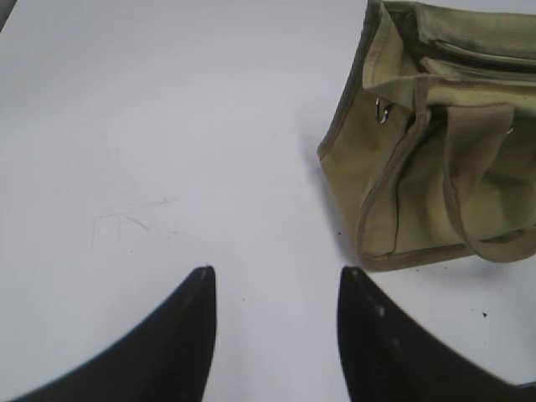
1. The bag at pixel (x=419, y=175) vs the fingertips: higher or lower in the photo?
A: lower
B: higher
B
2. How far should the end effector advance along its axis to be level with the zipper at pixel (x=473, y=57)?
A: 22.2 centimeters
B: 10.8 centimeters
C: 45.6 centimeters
A
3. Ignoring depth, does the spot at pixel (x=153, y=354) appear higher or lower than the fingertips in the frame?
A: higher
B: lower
B
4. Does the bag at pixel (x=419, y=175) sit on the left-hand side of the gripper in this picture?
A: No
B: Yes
A
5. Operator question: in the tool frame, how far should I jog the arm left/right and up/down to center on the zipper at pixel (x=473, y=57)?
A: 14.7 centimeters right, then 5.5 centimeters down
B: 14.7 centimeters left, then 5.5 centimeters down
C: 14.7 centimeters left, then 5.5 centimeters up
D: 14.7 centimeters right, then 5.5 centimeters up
D
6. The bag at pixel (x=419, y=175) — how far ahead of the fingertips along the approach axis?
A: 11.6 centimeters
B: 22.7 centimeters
B
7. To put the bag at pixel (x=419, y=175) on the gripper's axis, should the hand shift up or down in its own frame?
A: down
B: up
A
